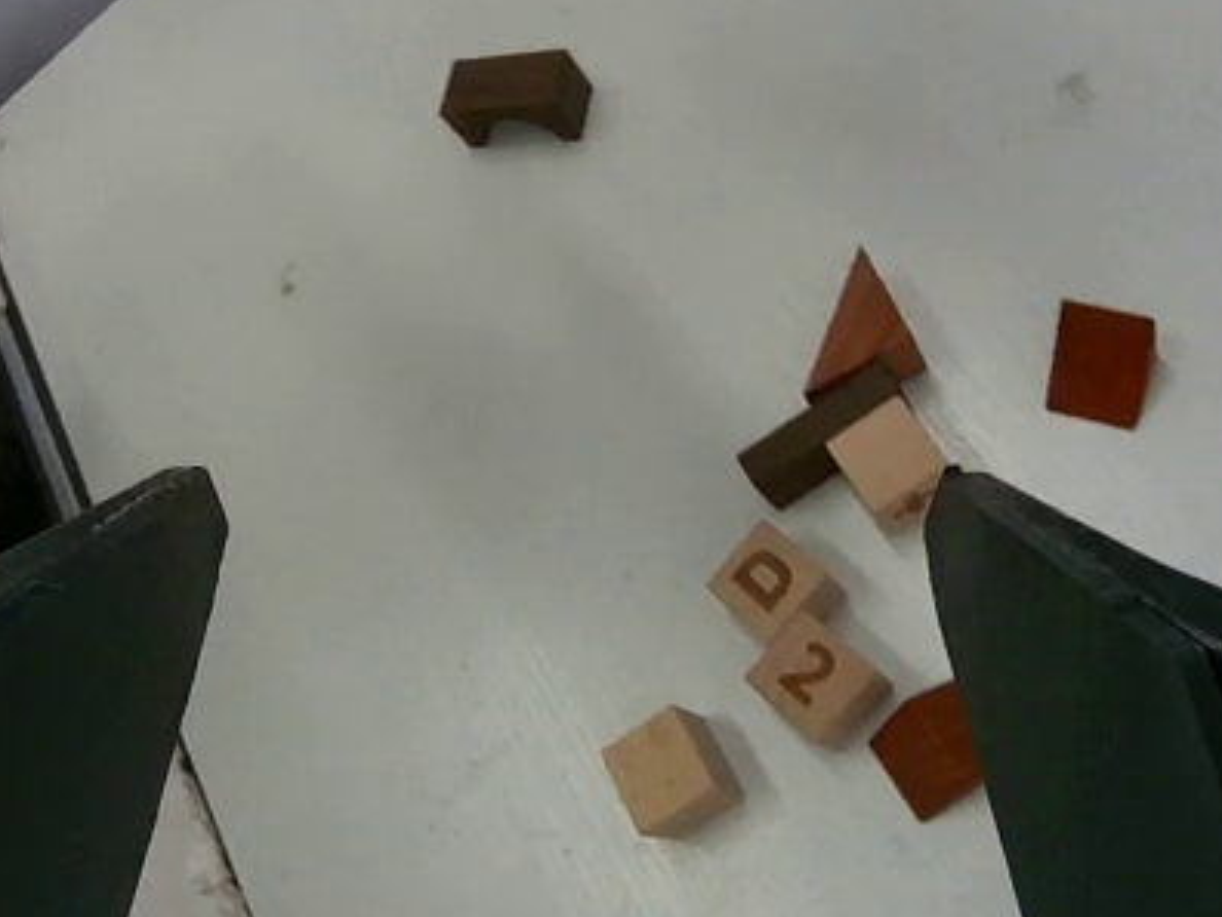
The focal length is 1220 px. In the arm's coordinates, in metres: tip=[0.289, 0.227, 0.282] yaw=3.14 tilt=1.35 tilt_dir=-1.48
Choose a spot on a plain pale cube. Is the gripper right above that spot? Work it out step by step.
Plain pale cube: at (671, 773)
Where the gripper would land: (928, 769)
Gap right in the image ≈ -0.077 m
Gap up in the image ≈ 0.002 m
Image right, in the arm's axes = (cos(yaw), sin(yaw)) = (cos(3.14), sin(3.14)) = (-1.000, 0.002)
Image up, in the arm's axes = (-sin(yaw), cos(yaw)) = (-0.002, -1.000)
Move = gap right × image right + gap up × image up = -0.077 × (-1.000, 0.002) + 0.002 × (-0.002, -1.000) = (0.077, -0.002) m
Target = tip + move = (0.289, 0.227) + (0.077, -0.002) = (0.366, 0.225) m
Length of the move = √(0.077² + (-0.002)²) = 0.077 m
Lined up (within 0.02 m)? 0.077 ≥ 0.02, so no
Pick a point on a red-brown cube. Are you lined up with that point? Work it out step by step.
Red-brown cube: at (1103, 362)
Where the gripper would land: (928, 769)
Gap right in the image ≈ 0.073 m
Gap up in the image ≈ 0.120 m
Image right, in the arm's axes = (cos(yaw), sin(yaw)) = (cos(3.14), sin(3.14)) = (-1.000, 0.002)
Image up, in the arm's axes = (-sin(yaw), cos(yaw)) = (-0.002, -1.000)
Move = gap right × image right + gap up × image up = 0.073 × (-1.000, 0.002) + 0.120 × (-0.002, -1.000) = (-0.073, -0.120) m
Target = tip + move = (0.289, 0.227) + (-0.073, -0.120) = (0.216, 0.107) m
Length of the move = √((-0.073)² + (-0.120)²) = 0.140 m
Lined up (within 0.02 m)? 0.140 ≥ 0.02, so no
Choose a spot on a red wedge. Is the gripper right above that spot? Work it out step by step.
Red wedge: at (862, 325)
Where the gripper would land: (928, 769)
Gap right in the image ≈ 0.000 m
Gap up in the image ≈ 0.143 m
Image right, in the arm's axes = (cos(yaw), sin(yaw)) = (cos(3.14), sin(3.14)) = (-1.000, 0.002)
Image up, in the arm's axes = (-sin(yaw), cos(yaw)) = (-0.002, -1.000)
Move = gap right × image right + gap up × image up = 0.000 × (-1.000, 0.002) + 0.143 × (-0.002, -1.000) = (0.000, -0.143) m
Target = tip + move = (0.289, 0.227) + (0.000, -0.143) = (0.289, 0.084) m
Length of the move = √(0.000² + (-0.143)²) = 0.143 m
Lined up (within 0.02 m)? 0.143 ≥ 0.02, so no
